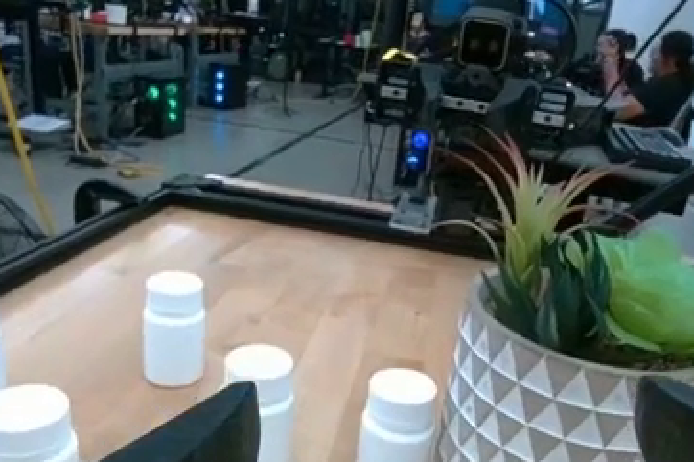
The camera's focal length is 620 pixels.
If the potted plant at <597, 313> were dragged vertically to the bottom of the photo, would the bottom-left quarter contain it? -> No
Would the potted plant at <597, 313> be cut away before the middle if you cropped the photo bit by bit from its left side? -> No
